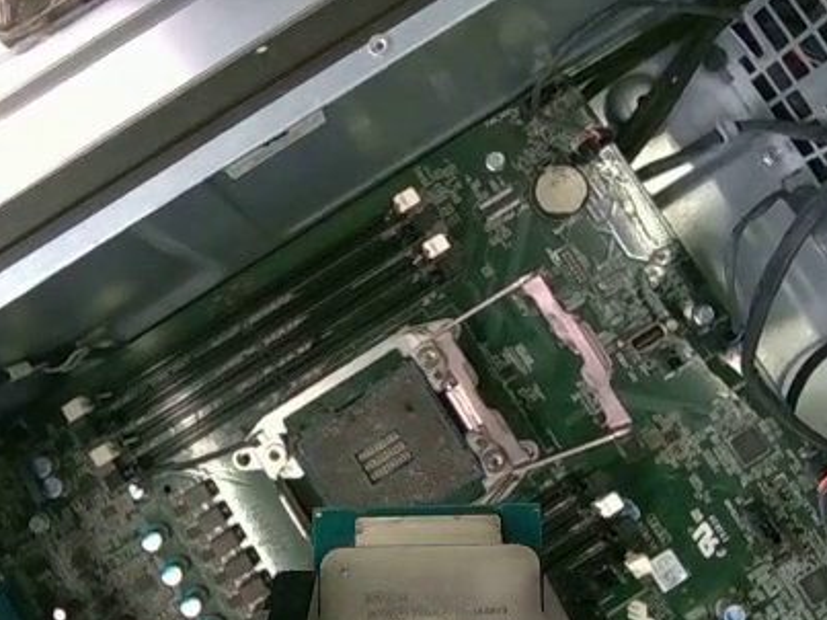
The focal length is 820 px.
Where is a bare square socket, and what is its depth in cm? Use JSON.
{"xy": [382, 444], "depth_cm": 31.3}
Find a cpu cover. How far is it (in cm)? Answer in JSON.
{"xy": [585, 347], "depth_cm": 26.4}
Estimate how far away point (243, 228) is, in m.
0.273
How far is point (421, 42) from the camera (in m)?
0.177
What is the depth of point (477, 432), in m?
0.310
